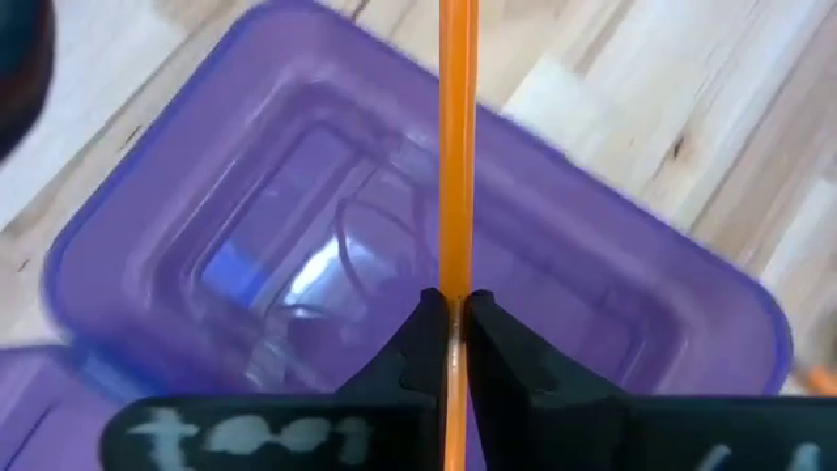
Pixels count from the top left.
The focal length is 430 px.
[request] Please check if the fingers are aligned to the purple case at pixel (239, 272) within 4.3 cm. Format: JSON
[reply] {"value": false}
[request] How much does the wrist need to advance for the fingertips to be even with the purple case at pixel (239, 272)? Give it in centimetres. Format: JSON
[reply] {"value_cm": 5.6}
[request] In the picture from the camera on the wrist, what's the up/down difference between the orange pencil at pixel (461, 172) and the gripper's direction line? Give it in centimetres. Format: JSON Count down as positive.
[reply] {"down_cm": -3.8}
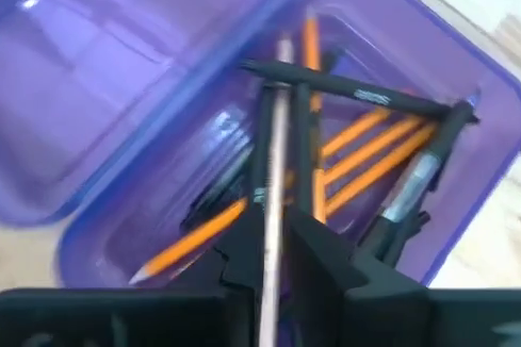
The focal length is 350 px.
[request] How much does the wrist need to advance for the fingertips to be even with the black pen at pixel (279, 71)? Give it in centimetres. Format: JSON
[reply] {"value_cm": 7.9}
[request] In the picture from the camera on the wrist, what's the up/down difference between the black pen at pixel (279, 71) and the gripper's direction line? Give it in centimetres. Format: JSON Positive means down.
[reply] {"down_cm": -3.6}
